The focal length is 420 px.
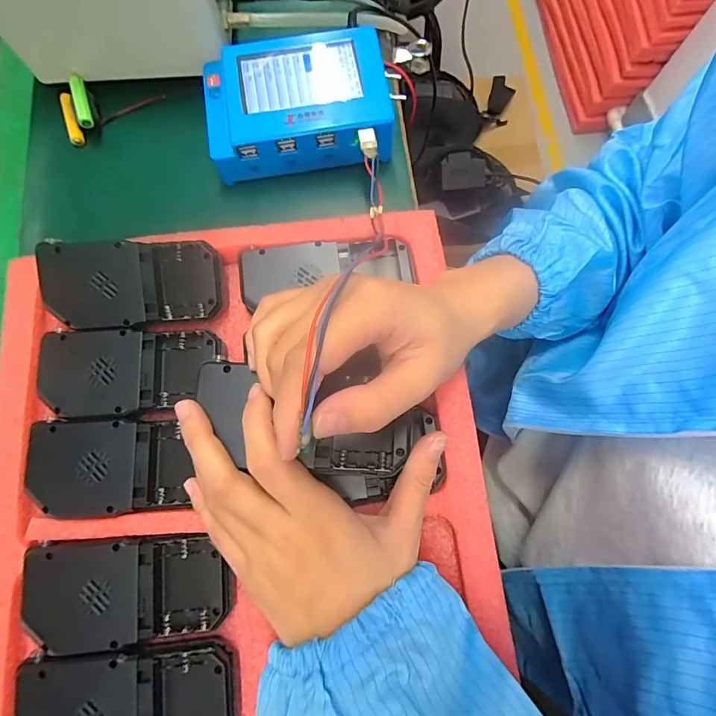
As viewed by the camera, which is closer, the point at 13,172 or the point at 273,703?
the point at 273,703

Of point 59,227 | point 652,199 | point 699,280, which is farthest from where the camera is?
point 59,227

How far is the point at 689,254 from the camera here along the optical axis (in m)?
0.222

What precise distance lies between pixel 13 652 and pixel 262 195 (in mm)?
340

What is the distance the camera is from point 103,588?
9.45 inches

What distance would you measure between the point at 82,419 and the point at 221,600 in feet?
0.460

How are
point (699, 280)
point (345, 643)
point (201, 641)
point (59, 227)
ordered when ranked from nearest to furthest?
1. point (345, 643)
2. point (699, 280)
3. point (201, 641)
4. point (59, 227)

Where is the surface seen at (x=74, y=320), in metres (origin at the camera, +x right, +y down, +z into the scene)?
(-0.191, -0.025, 0.282)

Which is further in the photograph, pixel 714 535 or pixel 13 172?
pixel 13 172

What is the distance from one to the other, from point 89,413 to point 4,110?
0.973ft

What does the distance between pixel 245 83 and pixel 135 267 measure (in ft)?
0.537

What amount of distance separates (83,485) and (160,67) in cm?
31.9

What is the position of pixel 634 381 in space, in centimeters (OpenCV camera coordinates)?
(16.1, 1.4, 24.4)

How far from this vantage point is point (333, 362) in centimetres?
17.8

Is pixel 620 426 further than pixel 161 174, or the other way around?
pixel 161 174

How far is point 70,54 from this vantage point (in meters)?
0.323

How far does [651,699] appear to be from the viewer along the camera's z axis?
0.681 ft

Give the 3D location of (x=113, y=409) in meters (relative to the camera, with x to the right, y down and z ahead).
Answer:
(-0.155, 0.033, 0.266)

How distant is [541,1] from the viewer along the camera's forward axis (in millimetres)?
1235

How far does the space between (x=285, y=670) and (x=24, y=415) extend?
0.722 ft

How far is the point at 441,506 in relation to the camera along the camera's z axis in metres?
0.253

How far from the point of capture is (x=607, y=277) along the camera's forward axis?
275mm

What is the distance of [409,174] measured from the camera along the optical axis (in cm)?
34.4
